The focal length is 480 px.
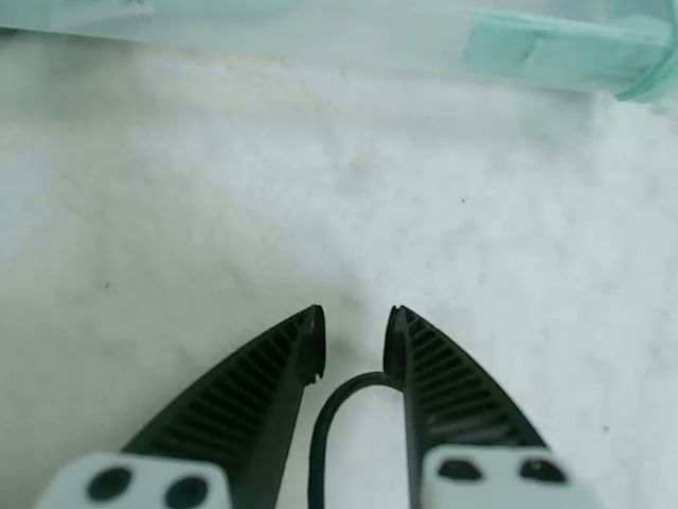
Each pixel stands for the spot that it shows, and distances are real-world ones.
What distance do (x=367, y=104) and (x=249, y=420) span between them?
130 mm

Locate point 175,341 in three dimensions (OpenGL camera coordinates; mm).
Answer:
(-58, -29, -158)

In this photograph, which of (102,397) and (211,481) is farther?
(102,397)

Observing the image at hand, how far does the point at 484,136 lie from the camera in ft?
0.614

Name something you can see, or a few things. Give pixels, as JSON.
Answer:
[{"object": "black cable", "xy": [323, 419]}]

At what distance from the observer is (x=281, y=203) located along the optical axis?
0.564ft

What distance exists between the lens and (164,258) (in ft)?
0.533

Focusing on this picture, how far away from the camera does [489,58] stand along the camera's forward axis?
6.81 inches

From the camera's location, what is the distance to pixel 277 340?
12.0cm

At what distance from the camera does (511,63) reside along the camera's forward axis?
17.3cm

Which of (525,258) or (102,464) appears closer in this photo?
(102,464)

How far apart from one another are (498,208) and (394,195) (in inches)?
1.59

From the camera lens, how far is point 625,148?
192 mm

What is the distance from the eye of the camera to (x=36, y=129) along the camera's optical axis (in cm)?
16.6

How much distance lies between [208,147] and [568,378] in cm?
15.3

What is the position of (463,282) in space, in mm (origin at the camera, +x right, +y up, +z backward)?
(42, -10, -175)

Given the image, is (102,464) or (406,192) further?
(406,192)

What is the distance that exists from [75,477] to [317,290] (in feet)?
0.335
